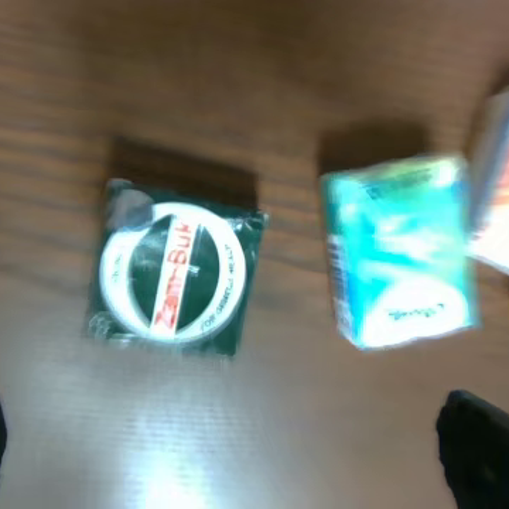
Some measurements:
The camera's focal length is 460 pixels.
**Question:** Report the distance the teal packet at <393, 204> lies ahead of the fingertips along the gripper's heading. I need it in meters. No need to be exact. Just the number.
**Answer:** 0.10

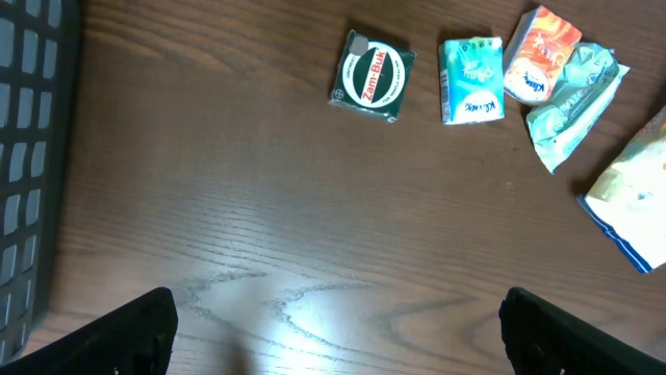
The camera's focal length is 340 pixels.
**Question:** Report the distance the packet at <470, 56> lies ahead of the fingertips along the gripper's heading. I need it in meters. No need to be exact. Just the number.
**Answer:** 0.25

